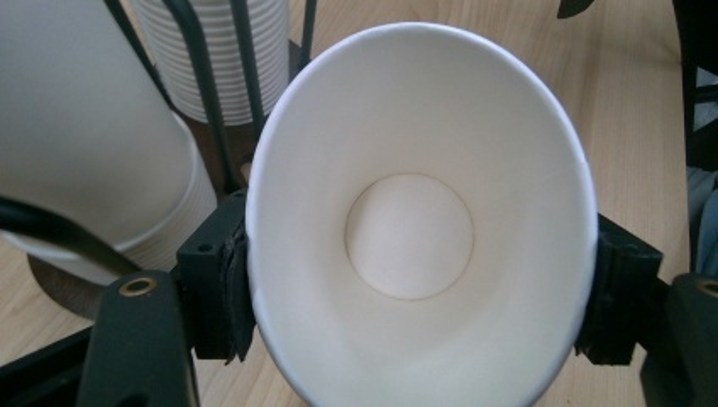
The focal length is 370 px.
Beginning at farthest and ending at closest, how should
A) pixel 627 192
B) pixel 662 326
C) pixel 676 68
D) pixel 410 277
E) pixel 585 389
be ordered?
pixel 676 68 → pixel 627 192 → pixel 585 389 → pixel 410 277 → pixel 662 326

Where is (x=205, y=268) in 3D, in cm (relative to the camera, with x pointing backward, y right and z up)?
(-6.5, -2.7, -1.2)

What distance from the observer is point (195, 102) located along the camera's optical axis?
205mm

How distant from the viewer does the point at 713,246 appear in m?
0.251

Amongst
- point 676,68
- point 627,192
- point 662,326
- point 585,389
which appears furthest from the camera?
point 676,68

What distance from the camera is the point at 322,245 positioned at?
0.110 m

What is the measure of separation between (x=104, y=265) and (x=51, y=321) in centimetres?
6.9

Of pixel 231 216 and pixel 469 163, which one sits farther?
pixel 469 163

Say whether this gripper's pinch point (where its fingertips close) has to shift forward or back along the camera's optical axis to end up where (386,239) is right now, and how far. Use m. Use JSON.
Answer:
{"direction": "forward", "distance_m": 0.023}

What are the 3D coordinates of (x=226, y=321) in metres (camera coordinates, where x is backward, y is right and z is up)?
(-0.069, -0.025, -0.022)

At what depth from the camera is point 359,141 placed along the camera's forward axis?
10.4cm

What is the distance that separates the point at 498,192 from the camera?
99 mm

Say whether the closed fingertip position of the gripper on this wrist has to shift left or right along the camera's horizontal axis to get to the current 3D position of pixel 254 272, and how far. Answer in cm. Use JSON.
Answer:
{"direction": "left", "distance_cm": 3.1}

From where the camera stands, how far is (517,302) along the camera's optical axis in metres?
0.084

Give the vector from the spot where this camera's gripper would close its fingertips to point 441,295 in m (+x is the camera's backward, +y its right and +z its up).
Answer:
(-0.007, 0.017, -0.023)

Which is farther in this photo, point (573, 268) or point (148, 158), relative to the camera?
point (148, 158)

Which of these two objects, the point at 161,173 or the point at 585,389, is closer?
the point at 161,173

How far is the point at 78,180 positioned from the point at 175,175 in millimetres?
36

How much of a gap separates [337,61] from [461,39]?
27mm

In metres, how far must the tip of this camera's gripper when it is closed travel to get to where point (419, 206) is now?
0.027

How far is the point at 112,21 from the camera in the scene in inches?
4.03

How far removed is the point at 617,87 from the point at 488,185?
0.987 ft

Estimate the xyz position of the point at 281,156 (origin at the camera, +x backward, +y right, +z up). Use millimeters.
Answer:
(-80, -17, 10)

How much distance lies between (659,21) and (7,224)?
526mm

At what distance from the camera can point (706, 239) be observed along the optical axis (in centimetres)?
25.4

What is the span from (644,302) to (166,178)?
143 mm

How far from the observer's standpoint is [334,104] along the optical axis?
0.087 meters
